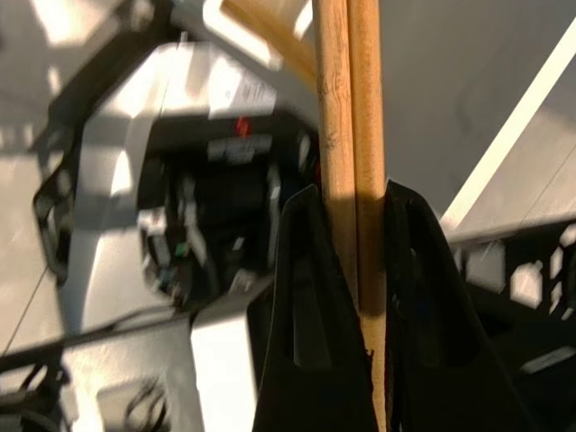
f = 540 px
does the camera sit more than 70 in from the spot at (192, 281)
no
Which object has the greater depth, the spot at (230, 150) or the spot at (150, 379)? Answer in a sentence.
The spot at (230, 150) is further.
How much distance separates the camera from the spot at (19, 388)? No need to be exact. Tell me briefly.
Approximately 17 in.
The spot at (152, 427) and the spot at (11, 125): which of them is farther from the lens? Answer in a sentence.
The spot at (11, 125) lies farther out.
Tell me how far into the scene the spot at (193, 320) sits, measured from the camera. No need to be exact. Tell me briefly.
19 in or so.
